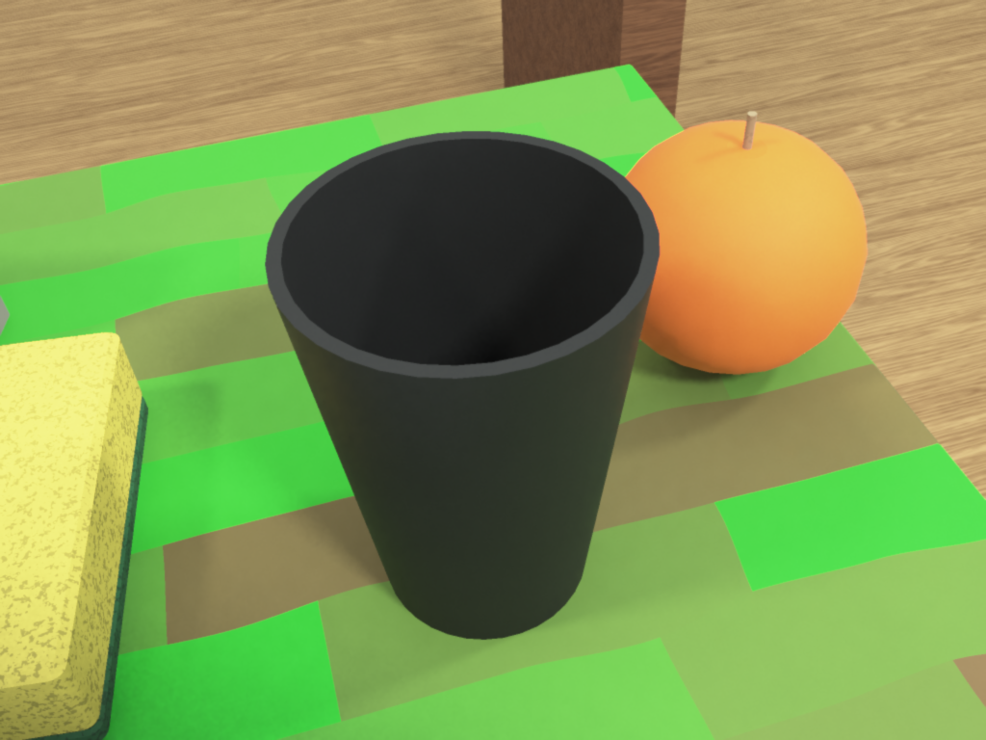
The distance between the camera and the point at (755, 476) comes out to 28.0 cm.
Of the two, the point at (640, 63) and the point at (95, 437), the one nearest the camera is the point at (95, 437).
The distance between the lens and the cup at (465, 289) is 24.2 cm.
